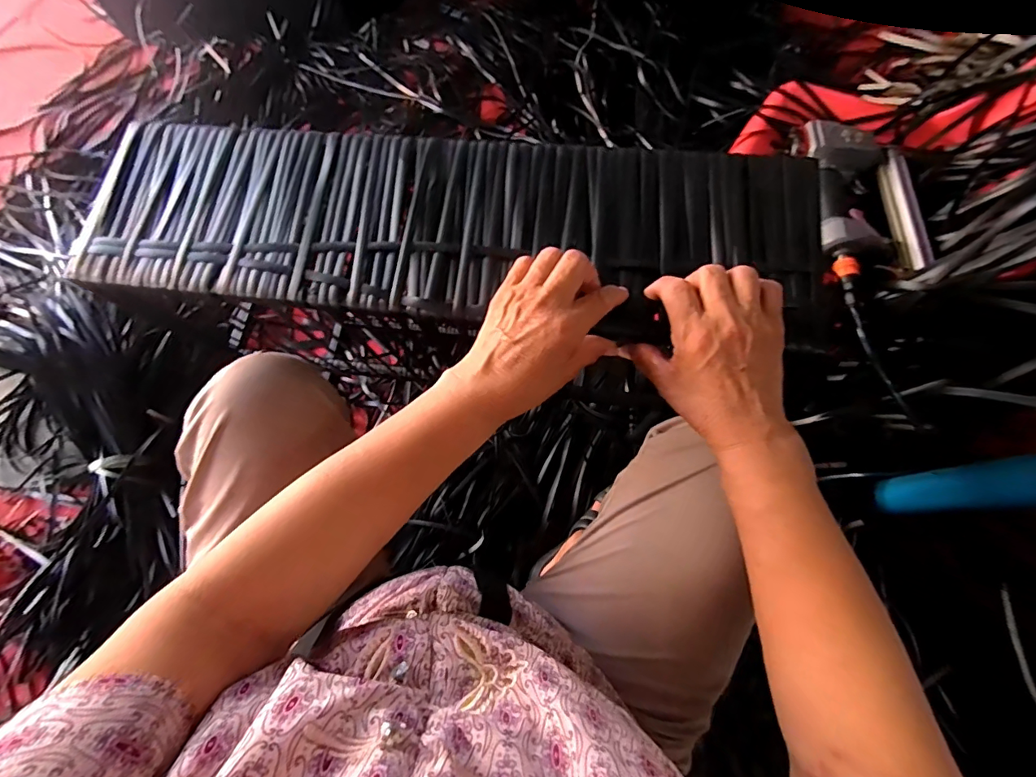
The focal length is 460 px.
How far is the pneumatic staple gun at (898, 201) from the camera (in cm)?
61.6
